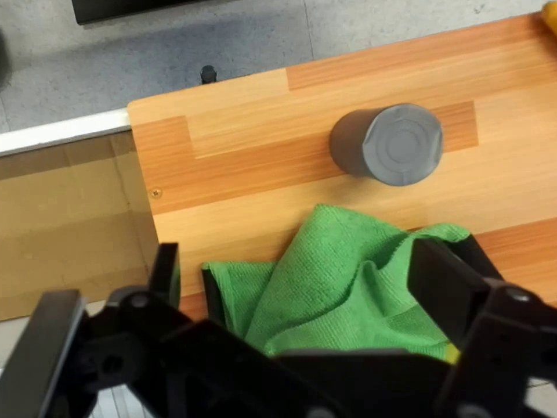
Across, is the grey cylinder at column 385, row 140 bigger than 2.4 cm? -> Yes
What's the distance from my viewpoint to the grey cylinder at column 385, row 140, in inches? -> 9.1 in, roughly.
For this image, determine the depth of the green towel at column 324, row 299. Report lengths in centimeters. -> That's 27.6 cm.
